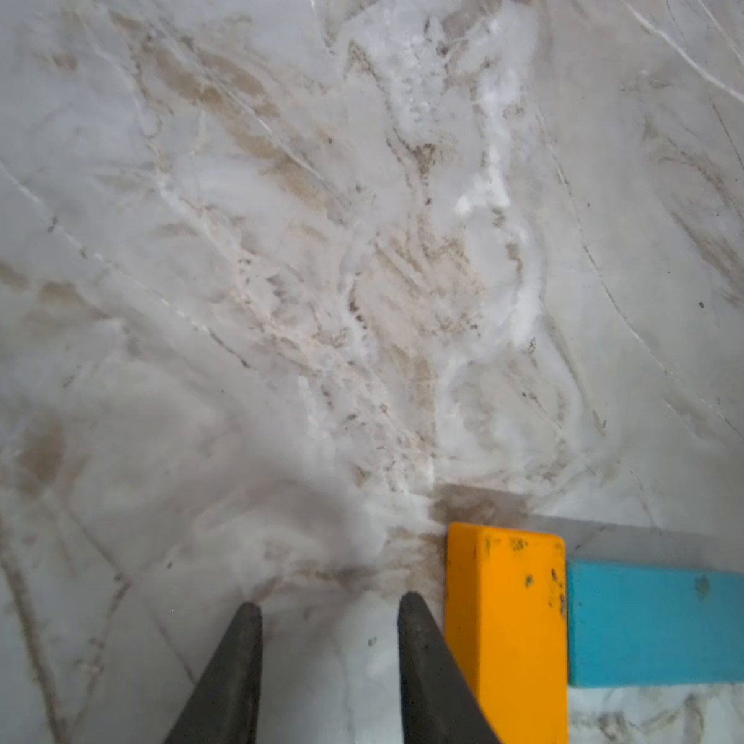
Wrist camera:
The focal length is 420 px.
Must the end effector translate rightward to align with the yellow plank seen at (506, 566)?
Yes.
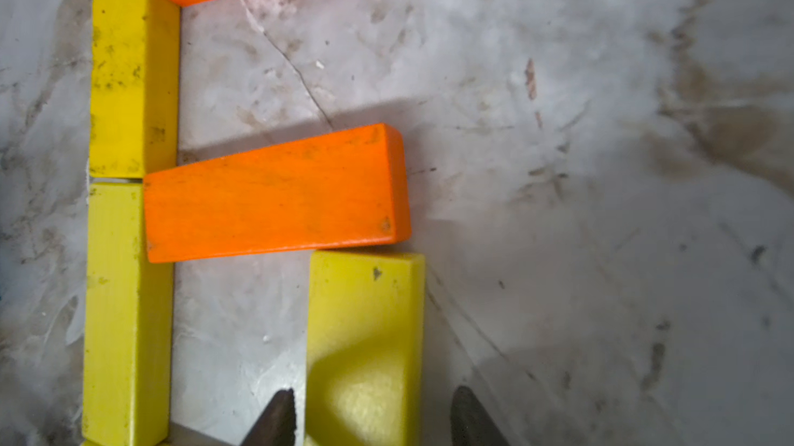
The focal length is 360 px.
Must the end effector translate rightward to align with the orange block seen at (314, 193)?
No.
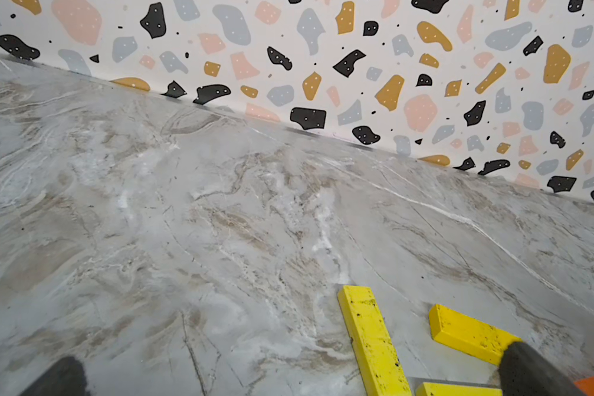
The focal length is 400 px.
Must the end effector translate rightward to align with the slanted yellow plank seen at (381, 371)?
Yes.
